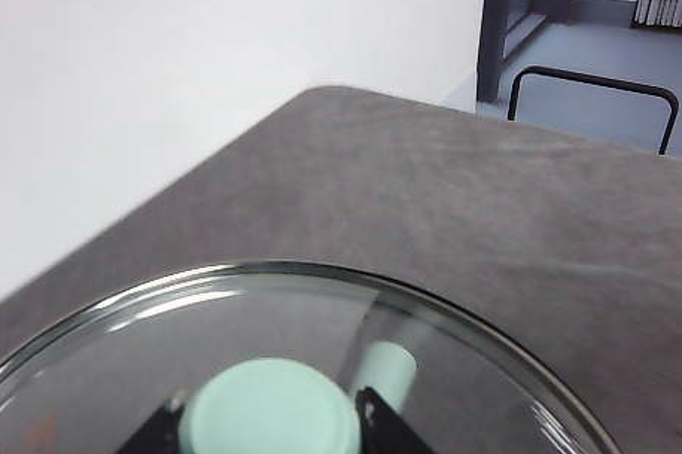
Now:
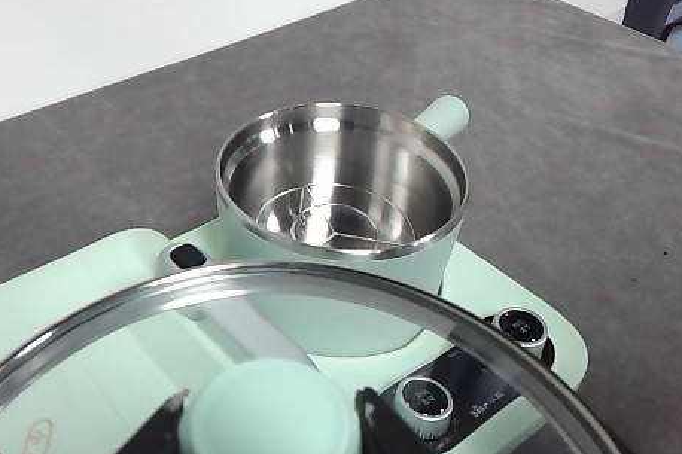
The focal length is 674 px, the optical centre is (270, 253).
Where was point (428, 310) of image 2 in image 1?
moved
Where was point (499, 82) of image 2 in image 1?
[406, 226]
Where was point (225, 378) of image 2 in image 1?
moved
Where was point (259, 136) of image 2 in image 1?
out of view
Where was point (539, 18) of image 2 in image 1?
[420, 131]
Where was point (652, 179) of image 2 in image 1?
[622, 323]
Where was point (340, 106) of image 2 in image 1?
hidden
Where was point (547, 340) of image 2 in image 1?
out of view
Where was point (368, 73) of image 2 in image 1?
[256, 250]
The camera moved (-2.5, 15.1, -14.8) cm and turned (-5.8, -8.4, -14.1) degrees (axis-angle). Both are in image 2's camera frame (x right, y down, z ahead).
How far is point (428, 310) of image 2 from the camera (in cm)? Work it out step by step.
Same point in image 1: it moved, so can't triangulate
Depth by eye: about 16.9 cm
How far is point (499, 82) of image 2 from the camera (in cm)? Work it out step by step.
Same point in image 1: (406, 226)
Lens distortion: small
With the camera's turn undone = (406, 226) rotated by (5.8, 8.4, 14.1) degrees = (524, 203)
Shift in y = 203 - 82 = 121 px
Pixels from centre = 203 - 253 = -50 px
Depth = (focal length * move down - pixels from centre * move ahead) / shift = (674 * 15.1 - (-50) * (-14.8)) / 121 = (10177.4 - 740) / 121 = 9437.4 / 121 = 78.0 cm
